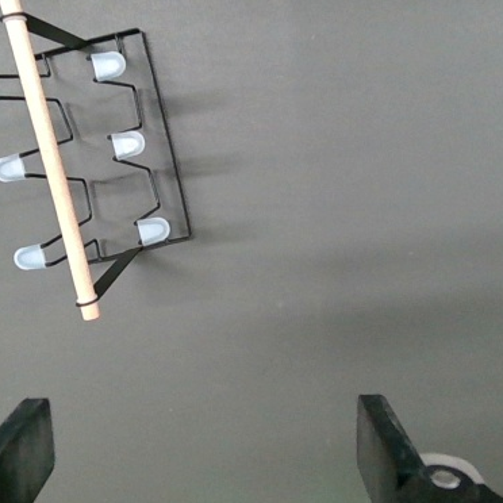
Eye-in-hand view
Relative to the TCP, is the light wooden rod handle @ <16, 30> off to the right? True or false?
false

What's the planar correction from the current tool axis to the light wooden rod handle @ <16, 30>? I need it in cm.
left: 14.9 cm, then up: 18.8 cm

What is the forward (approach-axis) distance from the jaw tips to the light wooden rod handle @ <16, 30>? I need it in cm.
22.6 cm

